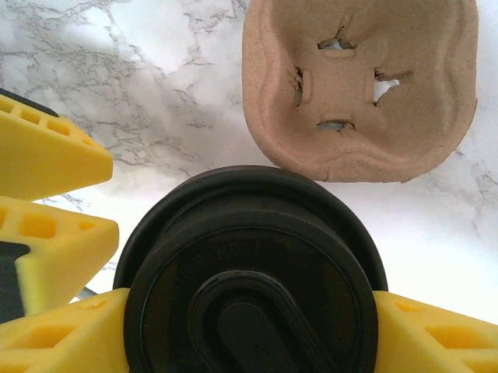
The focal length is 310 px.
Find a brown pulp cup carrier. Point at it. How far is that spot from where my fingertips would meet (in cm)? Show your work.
Where the fingertips would meet: pixel (250, 307), depth: about 9.3 cm
Brown pulp cup carrier: pixel (301, 83), depth: about 17.6 cm
Ahead = object depth - fingertip depth = 17.6 - 9.3 = 8.3 cm
Right of the fingertips: about 3.0 cm
Down from the fingertips: about -9.7 cm
Distance = sqrt(ahead^2 + right^2 + down^2) = sqrt(8.3^2 + 3.0^2 + (-9.7)^2) = 13.1 cm
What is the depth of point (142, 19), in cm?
19.6
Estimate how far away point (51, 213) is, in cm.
10.0
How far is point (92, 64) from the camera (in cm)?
20.0
